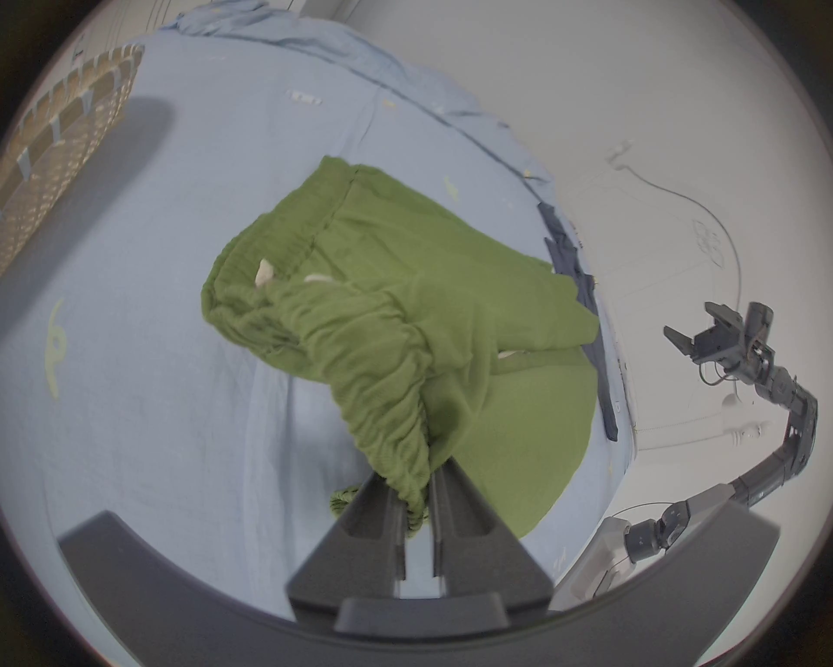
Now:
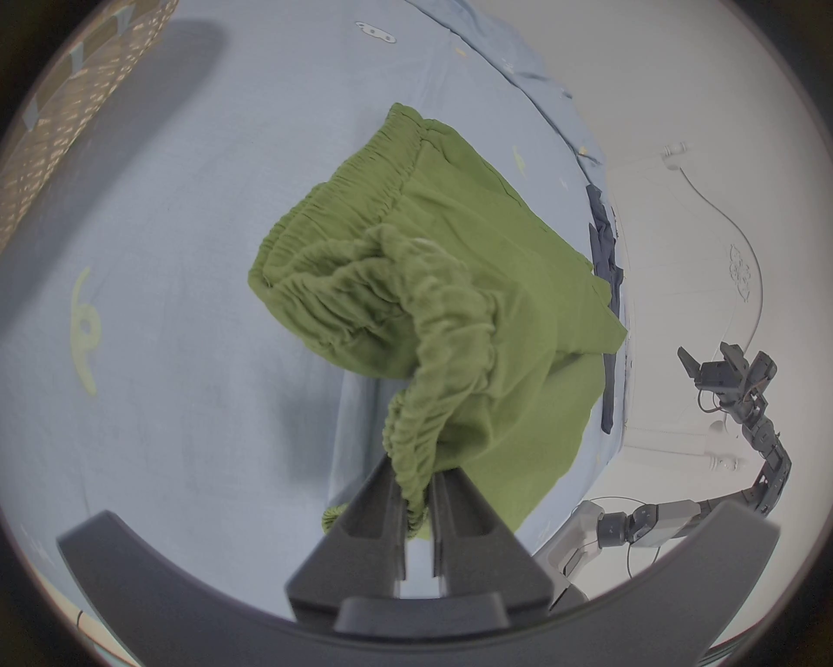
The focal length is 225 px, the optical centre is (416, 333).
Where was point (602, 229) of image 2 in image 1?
[560, 240]
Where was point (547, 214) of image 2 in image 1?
[490, 231]
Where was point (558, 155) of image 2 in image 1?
[500, 180]
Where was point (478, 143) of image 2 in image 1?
[403, 176]
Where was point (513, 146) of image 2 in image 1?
[445, 176]
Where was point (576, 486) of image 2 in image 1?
[592, 502]
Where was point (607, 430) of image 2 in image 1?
[613, 438]
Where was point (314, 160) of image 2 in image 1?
[239, 207]
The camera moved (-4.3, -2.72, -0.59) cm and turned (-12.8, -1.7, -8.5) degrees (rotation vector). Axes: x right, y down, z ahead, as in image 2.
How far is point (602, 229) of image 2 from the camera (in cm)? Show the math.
Match in image 1: (560, 240)
Lens distortion: too large to triangulate
Depth by eye ≈ 47.1 cm
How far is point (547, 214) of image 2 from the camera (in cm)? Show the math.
Match in image 1: (490, 231)
Lens distortion: too large to triangulate
Depth by eye ≈ 26.8 cm
